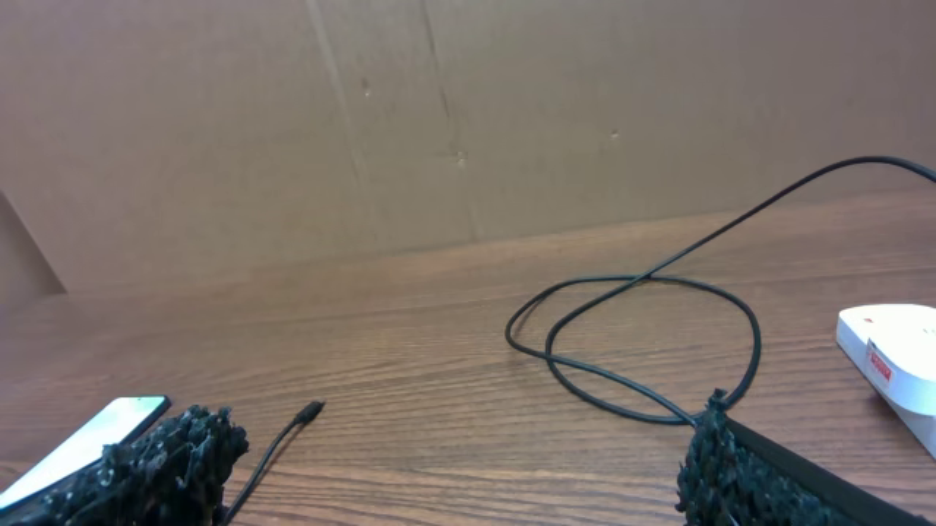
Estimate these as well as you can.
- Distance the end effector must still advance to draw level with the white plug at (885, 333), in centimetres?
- 16.7 cm
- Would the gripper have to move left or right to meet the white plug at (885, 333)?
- right
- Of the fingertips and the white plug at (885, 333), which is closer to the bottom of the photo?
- the fingertips
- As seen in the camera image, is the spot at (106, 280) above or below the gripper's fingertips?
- above
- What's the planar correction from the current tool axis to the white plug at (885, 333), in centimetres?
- 25.0 cm to the right; 8.4 cm down
